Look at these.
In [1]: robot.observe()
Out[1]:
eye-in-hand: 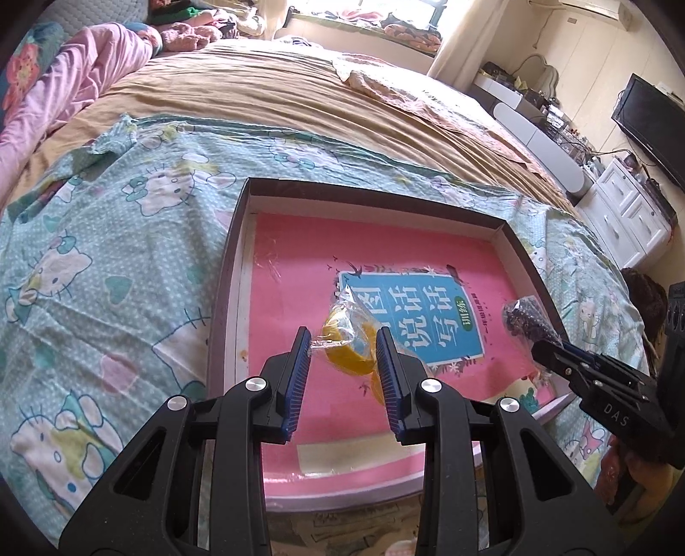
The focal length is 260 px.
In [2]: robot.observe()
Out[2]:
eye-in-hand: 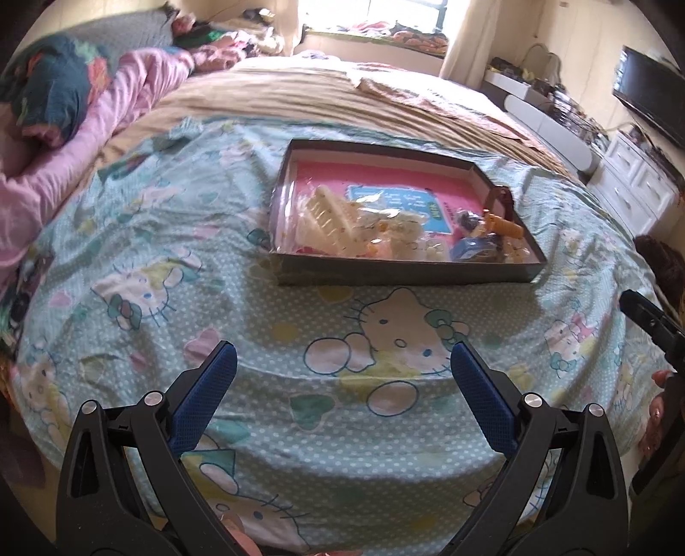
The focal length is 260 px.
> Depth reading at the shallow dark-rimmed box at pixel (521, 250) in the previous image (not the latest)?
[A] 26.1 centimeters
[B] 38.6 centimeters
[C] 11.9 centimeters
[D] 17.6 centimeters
A
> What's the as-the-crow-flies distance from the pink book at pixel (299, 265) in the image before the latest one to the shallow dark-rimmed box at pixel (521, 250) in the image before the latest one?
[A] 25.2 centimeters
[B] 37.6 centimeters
A
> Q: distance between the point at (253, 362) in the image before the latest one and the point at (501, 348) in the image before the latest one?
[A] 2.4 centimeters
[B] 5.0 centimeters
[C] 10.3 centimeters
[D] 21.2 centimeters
D
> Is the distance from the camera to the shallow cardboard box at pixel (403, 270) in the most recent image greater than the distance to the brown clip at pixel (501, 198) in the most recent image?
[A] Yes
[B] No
B
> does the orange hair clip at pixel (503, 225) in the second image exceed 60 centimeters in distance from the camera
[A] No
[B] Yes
A
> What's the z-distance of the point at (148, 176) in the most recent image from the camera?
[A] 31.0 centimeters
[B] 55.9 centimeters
A
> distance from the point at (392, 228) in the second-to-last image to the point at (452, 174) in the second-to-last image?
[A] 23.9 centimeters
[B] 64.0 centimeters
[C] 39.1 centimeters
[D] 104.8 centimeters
A
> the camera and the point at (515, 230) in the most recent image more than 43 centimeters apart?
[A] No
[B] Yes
A
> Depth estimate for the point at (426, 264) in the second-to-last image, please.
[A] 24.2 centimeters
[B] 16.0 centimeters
A
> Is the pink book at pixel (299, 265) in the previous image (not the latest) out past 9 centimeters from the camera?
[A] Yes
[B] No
A
